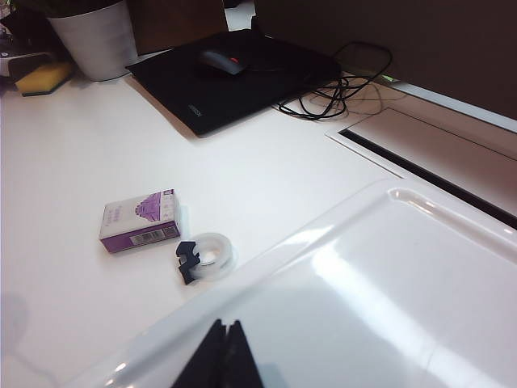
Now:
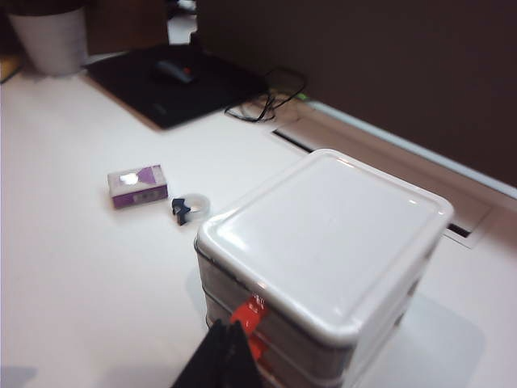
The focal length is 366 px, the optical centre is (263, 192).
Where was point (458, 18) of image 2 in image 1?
out of view
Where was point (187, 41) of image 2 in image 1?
[248, 26]
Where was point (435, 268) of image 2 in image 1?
out of view
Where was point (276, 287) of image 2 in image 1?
out of view
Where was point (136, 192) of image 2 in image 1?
[132, 232]
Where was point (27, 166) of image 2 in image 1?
[38, 192]
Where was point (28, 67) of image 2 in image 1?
[79, 74]
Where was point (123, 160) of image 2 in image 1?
[143, 180]
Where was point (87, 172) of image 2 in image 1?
[97, 198]
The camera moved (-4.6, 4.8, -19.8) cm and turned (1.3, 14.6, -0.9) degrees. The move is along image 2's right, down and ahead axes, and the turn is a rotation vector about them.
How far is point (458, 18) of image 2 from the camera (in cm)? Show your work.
Match in image 1: out of view, so can't triangulate
Depth by eye: about 47.4 cm
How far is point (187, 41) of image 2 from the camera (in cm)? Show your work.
Match in image 1: (248, 26)
Lens distortion: small
With the camera's turn undone = (248, 26) rotated by (-1.3, -14.6, 0.9) degrees = (155, 28)
Parallax in x = 155 - 187 = -32 px
Pixels from centre = 155 - 263 = -108 px
Depth = (focal length * move right - pixels from centre * move ahead) / parallax = (366 * (-4.6) - (-108) * (-19.8)) / (-32) = (-1683.6 - 2138.4) / (-32) = -3822 / (-32) = 119.4 cm
